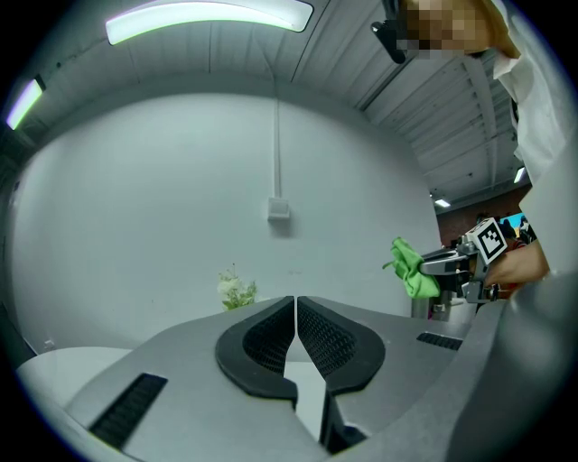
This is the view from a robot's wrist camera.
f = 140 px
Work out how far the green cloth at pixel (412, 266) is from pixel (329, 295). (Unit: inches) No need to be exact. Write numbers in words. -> Seventeen inches.
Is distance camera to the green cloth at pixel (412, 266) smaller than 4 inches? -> No.
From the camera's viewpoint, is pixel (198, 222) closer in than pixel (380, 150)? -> Yes.
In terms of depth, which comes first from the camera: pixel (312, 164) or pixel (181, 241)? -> Pixel (181, 241).
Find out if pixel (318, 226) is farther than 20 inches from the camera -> Yes.
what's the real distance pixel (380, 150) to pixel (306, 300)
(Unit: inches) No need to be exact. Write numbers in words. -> Fifty-seven inches.
